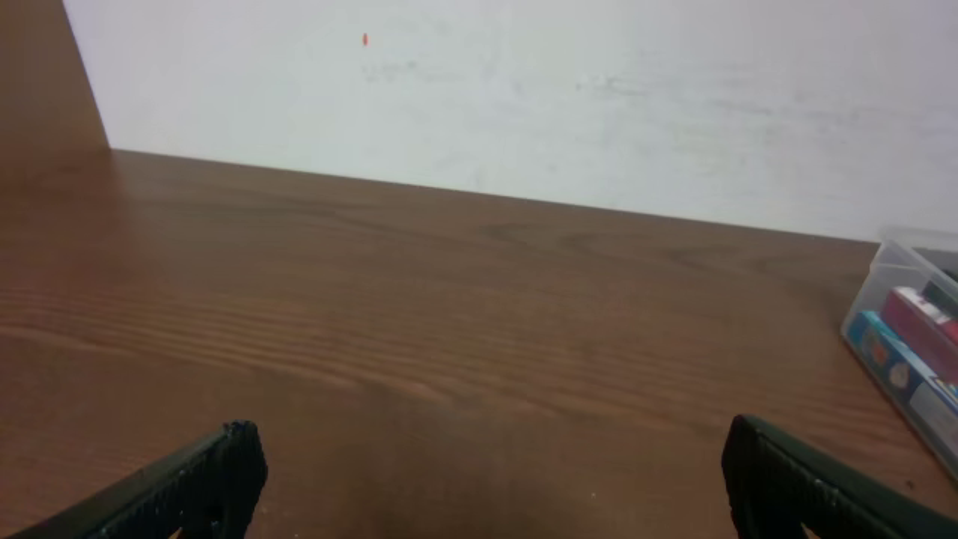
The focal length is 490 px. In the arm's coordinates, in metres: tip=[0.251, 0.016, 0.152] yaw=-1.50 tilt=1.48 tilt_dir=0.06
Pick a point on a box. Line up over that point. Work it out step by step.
Box: at (900, 327)
Going straight down, the gripper lands: below the image
Gap right in the image ≈ 0.335 m
Gap up in the image ≈ 0.231 m
Image right, in the arm's axes = (cos(yaw), sin(yaw)) = (cos(-1.50), sin(-1.50)) = (0.071, -0.997)
Image up, in the arm's axes = (-sin(yaw), cos(yaw)) = (0.997, 0.071)
Move = gap right × image right + gap up × image up = 0.335 × (0.071, -0.997) + 0.231 × (0.997, 0.071) = (0.254, -0.318) m
New position = tip + move = (0.251, 0.016) + (0.254, -0.318) = (0.505, -0.302) m
Length of the move = √(0.254² + (-0.318)²) = 0.407 m
Lined up before moving (within 0.02 m)? 0.407 ≥ 0.02, so no
